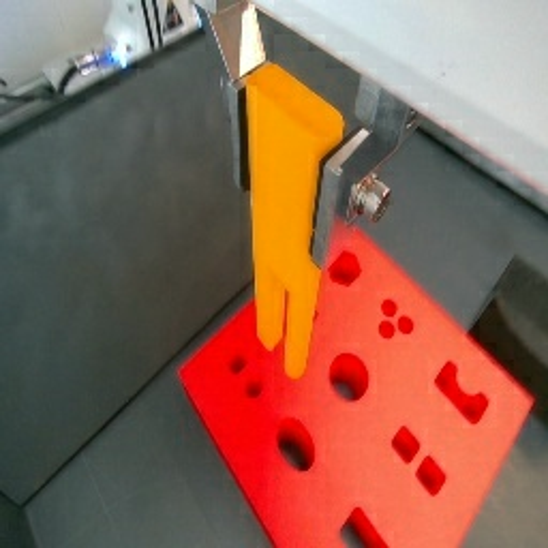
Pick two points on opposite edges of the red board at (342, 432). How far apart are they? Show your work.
Real size ~ 23.1 cm
Edge pixels: (259, 516), (452, 323)
Size in pixels = sqrt((452 - 259)**2 + (516 - 323)**2) = 273 px
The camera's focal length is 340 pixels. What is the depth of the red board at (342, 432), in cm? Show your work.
Distance = focal length * real size / size in pixels = 340 * 23.1 / 273 = 28.8 cm
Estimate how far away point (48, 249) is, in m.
0.30
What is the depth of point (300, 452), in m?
0.31
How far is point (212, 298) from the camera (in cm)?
38.8
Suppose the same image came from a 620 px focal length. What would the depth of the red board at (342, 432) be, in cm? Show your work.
Distance = focal length * real size / size in pixels = 620 * 23.1 / 273 = 52.5 cm
